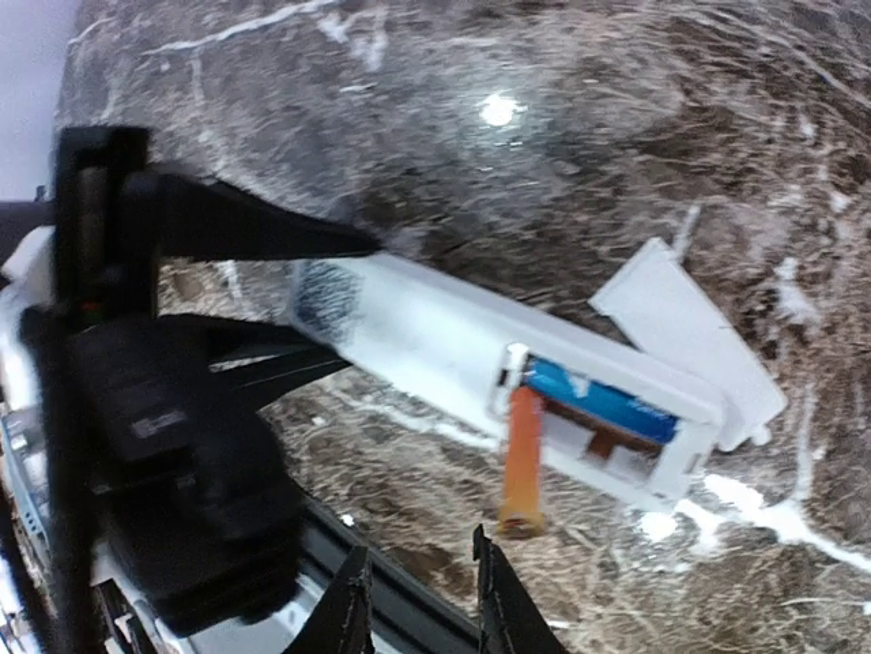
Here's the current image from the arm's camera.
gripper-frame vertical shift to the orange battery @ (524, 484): up by 1.1 cm
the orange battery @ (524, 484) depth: 10.1 cm
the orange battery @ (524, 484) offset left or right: right by 2.3 cm
